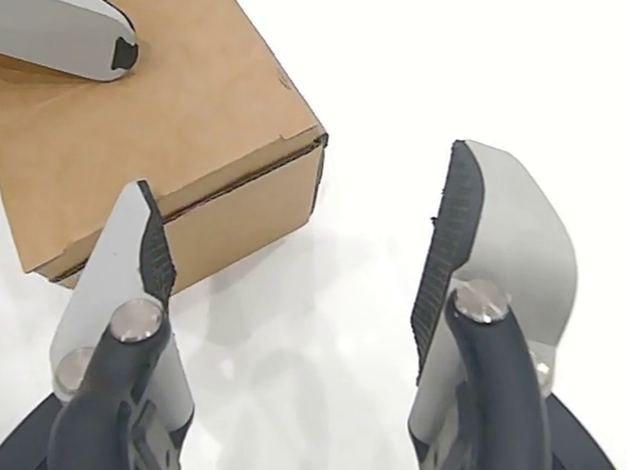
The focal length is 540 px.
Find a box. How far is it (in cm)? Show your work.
Pixel: (207, 119)
Opposite edges: (1, 196), (285, 73)
Apparent size = sqrt((285 - 1)^2 + (196 - 73)^2) = 309 px
Actual size ≈ 8.2 cm
Distance from the camera = focal length * actual size / apparent size = 540 * 8.2 / 309 = 14.3 cm
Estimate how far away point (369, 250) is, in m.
0.227
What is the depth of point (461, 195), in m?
0.096
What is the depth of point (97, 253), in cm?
10.0
